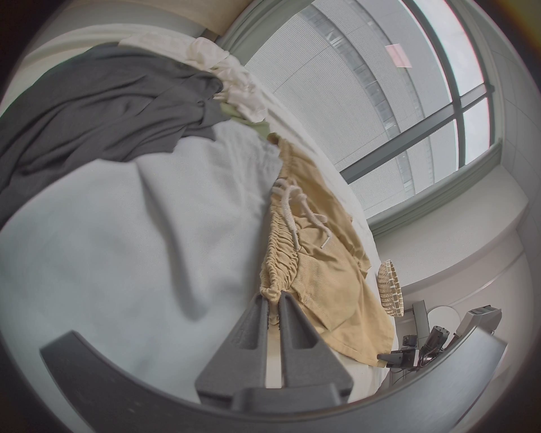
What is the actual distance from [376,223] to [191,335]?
199.0 cm

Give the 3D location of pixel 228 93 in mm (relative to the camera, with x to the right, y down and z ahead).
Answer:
(-71, -212, 199)

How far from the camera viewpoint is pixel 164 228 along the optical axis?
0.231 ft

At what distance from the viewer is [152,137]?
76 mm

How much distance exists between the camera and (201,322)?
7.3 cm

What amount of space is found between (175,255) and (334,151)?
1.462 meters

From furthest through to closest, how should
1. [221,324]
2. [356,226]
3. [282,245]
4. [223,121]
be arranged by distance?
[356,226], [223,121], [282,245], [221,324]

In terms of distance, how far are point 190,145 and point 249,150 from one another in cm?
8.4

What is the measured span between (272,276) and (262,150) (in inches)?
6.56

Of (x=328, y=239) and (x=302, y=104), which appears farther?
(x=302, y=104)

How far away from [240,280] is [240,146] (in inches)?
5.68

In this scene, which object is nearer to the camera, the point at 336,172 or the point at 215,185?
the point at 215,185

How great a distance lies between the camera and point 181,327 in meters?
0.064

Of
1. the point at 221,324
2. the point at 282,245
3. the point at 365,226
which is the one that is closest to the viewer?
the point at 221,324

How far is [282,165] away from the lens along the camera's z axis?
0.213 metres

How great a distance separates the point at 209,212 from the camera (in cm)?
9.7

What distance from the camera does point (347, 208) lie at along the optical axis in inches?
23.74

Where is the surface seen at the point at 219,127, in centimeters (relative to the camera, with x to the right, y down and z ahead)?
(-5.8, -10.3, 14.6)

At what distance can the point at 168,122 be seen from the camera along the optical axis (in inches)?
3.42

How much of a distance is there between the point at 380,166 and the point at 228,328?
1.729 metres

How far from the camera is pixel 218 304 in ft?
0.283

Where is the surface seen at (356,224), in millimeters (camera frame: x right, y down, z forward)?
(401, 38, 617)

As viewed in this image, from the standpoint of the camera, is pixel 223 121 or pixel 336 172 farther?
pixel 336 172
